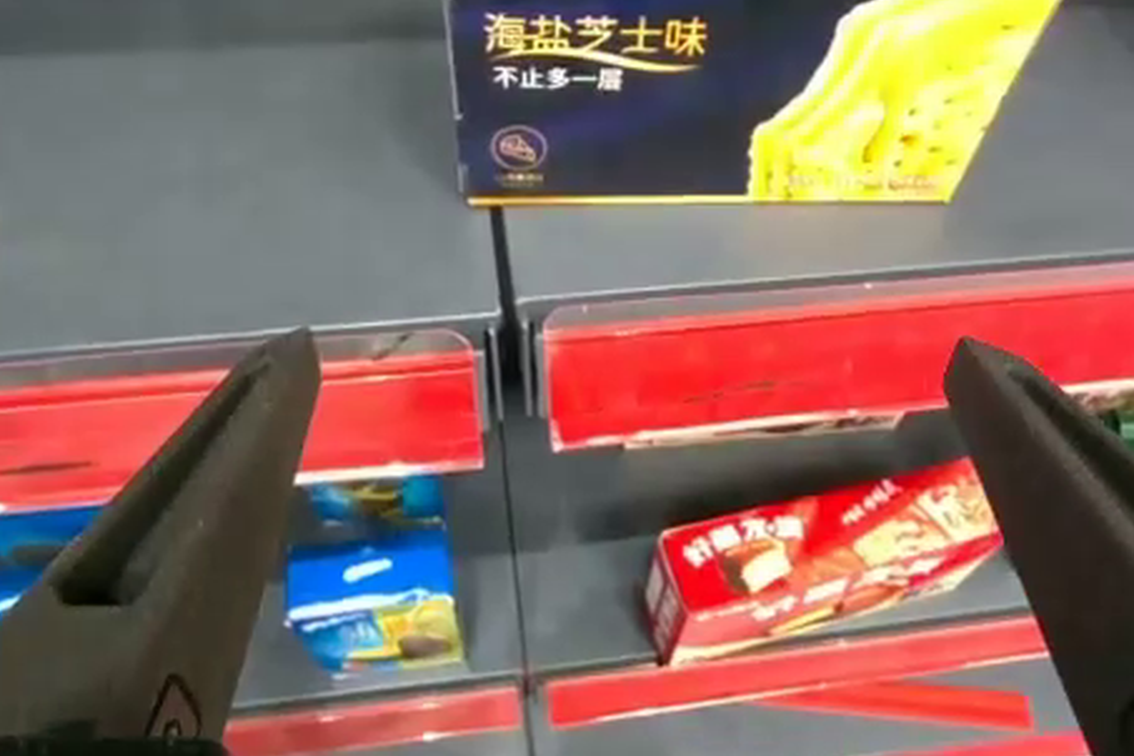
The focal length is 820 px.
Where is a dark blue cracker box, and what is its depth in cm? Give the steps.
Location: (697, 68)
Endpoints: (454, 68), (1020, 68)
Size in the image = 1020 - 454 = 566 px
Actual size ≈ 15.5 cm
Depth = focal length * actual size / size in the image = 820 * 15.5 / 566 = 22.5 cm
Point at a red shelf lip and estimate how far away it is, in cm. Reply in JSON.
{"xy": [609, 697], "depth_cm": 59.6}
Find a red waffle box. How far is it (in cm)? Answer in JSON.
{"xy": [774, 569], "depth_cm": 51.5}
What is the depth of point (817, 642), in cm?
59.5
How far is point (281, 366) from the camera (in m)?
0.111
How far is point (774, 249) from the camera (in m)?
0.253
